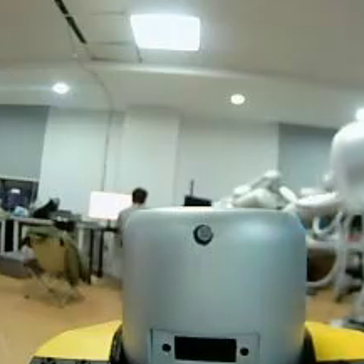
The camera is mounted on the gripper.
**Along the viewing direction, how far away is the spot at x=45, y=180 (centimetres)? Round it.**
Roughly 487 cm from the viewpoint.

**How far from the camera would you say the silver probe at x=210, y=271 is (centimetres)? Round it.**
Somewhere near 8 cm.

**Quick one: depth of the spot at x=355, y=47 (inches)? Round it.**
It's about 114 in away.

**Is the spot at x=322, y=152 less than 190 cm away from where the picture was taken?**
no

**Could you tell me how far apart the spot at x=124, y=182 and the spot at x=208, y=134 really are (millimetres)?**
About 1307 mm, straight-line.

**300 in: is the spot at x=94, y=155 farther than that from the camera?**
no

